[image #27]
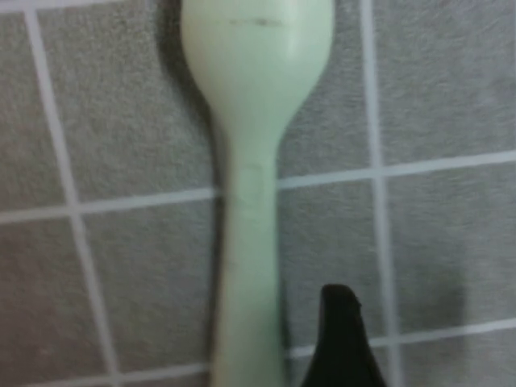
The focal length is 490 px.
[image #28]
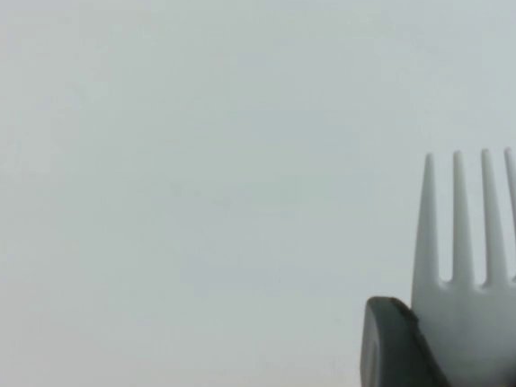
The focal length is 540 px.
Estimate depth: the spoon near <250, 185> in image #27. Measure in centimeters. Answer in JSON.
{"answer_cm": 12.1}
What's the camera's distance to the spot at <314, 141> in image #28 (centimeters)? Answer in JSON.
{"answer_cm": 27.7}
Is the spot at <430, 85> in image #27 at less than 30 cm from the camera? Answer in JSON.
{"answer": true}
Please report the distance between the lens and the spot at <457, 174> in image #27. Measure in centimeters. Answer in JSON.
{"answer_cm": 12.9}
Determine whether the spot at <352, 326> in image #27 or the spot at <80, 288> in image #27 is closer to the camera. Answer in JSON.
{"answer": "spot at <352, 326> in image #27"}
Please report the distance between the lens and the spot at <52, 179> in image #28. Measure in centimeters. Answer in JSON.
{"answer_cm": 24.2}
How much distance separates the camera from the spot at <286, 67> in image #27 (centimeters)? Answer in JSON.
{"answer_cm": 10.9}
